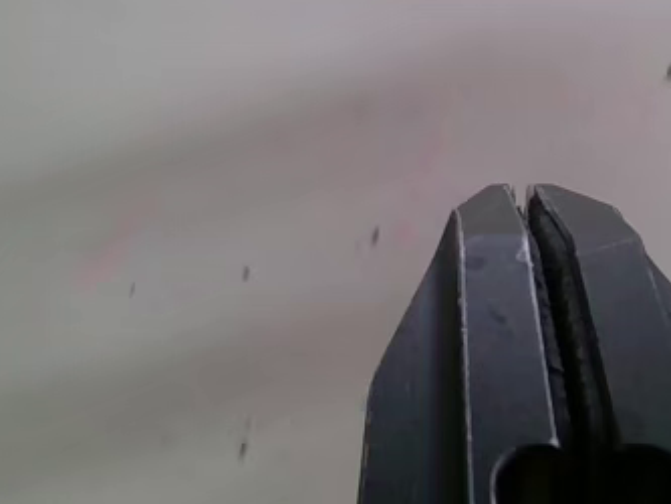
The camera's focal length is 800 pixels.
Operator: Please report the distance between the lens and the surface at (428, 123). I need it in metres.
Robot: Around 0.161 metres
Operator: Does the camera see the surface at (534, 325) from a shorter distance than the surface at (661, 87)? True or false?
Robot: True
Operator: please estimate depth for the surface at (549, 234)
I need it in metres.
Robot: Around 0.078 metres
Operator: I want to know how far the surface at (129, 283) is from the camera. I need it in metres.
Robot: Around 0.137 metres
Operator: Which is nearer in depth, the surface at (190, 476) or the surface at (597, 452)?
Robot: The surface at (597, 452)
